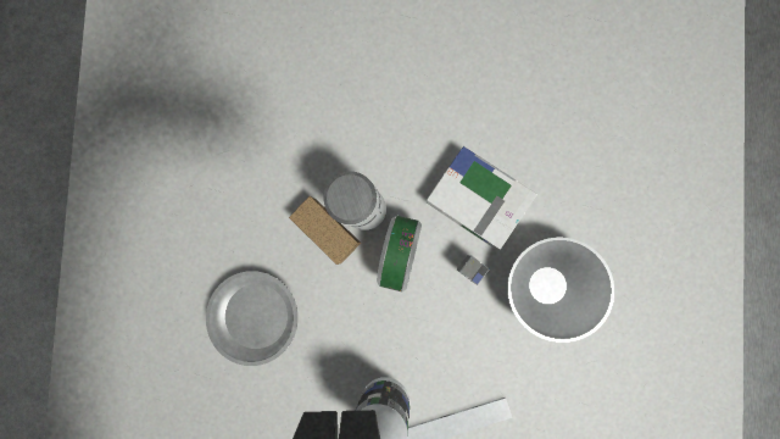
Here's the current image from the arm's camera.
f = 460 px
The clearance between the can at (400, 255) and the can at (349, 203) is 1.3 centimeters.
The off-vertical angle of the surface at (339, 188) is 89 degrees.
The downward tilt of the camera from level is 85 degrees.
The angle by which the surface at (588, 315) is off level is 62 degrees.
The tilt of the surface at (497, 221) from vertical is 90 degrees.
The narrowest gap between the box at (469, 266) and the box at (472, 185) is 2.5 centimeters.
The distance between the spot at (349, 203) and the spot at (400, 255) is 8.6 centimeters.
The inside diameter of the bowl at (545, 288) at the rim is 10.9 centimeters.
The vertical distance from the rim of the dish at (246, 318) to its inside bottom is 1.7 centimeters.
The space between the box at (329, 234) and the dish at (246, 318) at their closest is 6.5 centimeters.
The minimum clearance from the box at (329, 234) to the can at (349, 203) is 0.8 centimeters.
